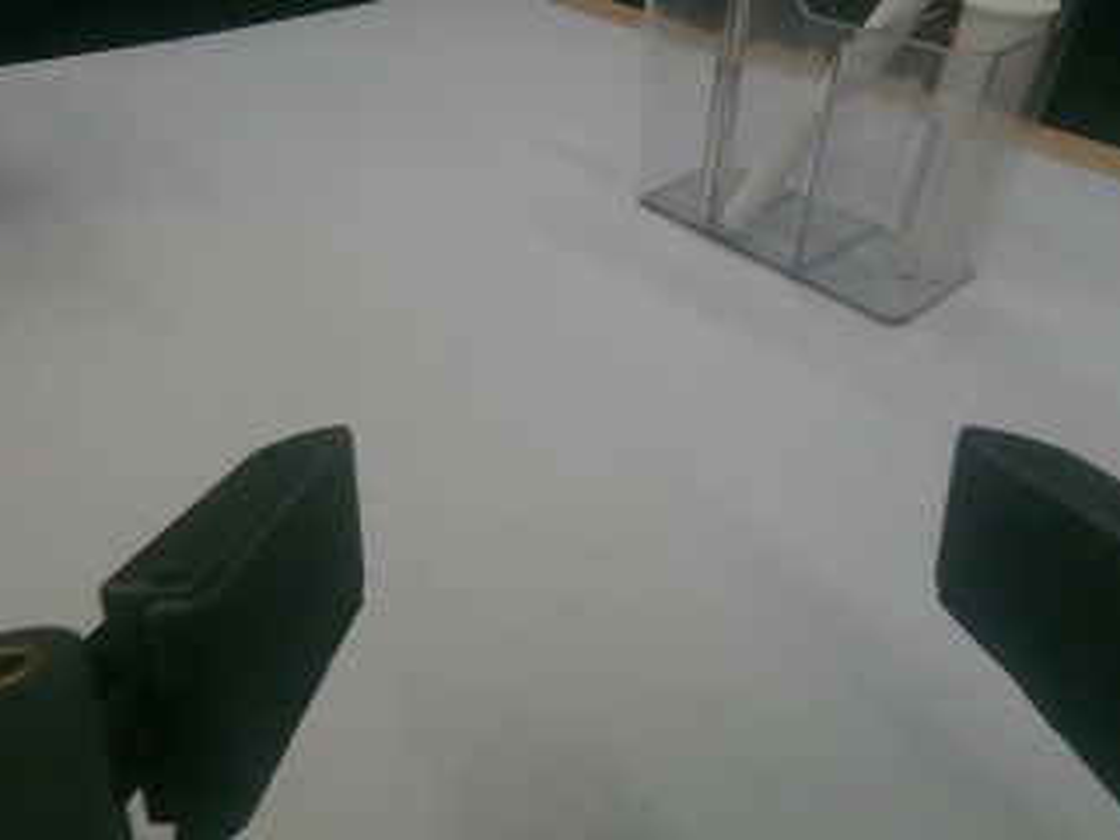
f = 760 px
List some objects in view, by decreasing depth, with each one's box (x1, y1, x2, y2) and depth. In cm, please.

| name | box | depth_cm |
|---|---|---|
| white marker | [721, 0, 928, 234] | 25.4 |
| clear plastic pen holder | [640, 0, 1060, 322] | 23.3 |
| white marker | [900, 0, 1060, 280] | 22.5 |

